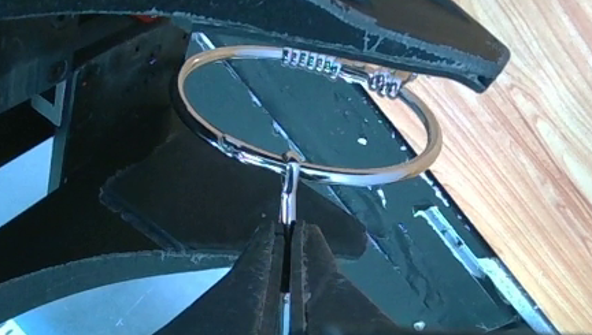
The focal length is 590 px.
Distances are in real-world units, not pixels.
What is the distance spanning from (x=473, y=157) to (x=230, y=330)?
1.082 ft

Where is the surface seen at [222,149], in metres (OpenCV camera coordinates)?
(-0.024, -0.006, 0.188)

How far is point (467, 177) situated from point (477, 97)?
5.4 centimetres

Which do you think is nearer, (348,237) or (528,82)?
(348,237)

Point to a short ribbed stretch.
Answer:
(314,60)

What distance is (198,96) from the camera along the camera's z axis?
0.426m

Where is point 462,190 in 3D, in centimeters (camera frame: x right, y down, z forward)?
(11.0, 1.5, 39.4)

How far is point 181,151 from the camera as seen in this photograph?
0.600 ft

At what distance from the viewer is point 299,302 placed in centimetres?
8.8

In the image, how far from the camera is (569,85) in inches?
13.57

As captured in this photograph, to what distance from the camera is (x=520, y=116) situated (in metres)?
0.362

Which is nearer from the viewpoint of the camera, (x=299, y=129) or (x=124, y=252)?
(x=124, y=252)

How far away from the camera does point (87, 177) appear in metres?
0.164

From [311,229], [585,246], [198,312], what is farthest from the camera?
[585,246]

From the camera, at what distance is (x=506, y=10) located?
0.339 m

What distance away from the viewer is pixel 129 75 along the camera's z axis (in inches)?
6.20

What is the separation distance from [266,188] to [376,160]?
230mm

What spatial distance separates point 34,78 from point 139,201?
51mm
